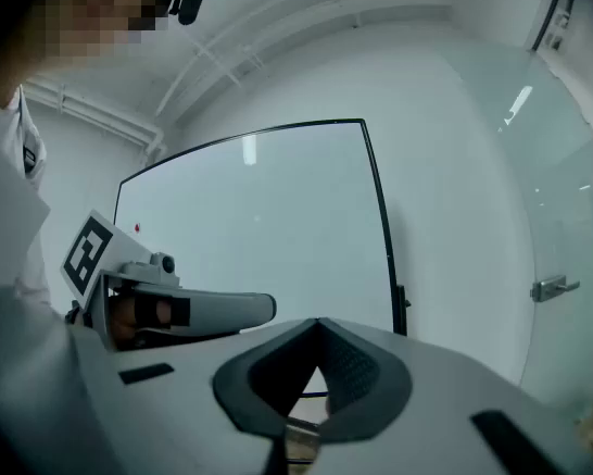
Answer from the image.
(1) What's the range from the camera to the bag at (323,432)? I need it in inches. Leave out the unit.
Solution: not in view
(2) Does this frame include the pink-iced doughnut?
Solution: no
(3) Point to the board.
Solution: (259,216)
